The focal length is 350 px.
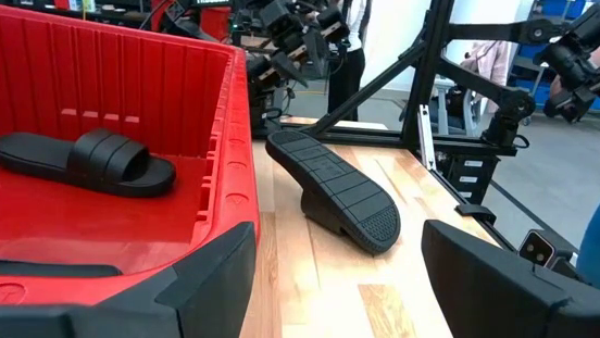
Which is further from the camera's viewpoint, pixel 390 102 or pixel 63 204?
pixel 390 102

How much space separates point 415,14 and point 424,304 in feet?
14.904

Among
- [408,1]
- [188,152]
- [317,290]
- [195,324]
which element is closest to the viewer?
[195,324]

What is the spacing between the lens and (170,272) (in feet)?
0.232

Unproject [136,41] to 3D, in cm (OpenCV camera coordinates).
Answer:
(-22.1, -17.1, 48.2)

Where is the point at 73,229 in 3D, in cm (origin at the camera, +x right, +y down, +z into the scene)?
(-25.4, 6.8, 39.6)

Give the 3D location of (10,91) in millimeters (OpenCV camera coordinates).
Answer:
(-401, -107, 497)

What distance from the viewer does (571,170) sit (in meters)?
3.096

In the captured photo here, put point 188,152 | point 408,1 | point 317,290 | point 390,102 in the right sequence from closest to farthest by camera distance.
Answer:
1. point 317,290
2. point 188,152
3. point 390,102
4. point 408,1

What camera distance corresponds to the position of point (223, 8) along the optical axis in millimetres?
774

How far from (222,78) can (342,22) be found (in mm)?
223

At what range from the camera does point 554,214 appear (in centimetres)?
233.6

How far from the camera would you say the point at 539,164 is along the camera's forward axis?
3.135m

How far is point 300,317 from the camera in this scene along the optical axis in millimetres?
341

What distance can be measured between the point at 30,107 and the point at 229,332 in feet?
1.887

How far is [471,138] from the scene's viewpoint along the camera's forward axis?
836mm

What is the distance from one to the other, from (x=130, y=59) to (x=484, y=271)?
1.728 feet

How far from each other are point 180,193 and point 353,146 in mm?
415

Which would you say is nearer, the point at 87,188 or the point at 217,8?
the point at 87,188

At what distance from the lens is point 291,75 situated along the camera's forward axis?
607 mm

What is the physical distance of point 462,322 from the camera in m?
0.083

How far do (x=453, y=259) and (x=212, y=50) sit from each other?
18.76 inches

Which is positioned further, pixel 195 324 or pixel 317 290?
pixel 317 290
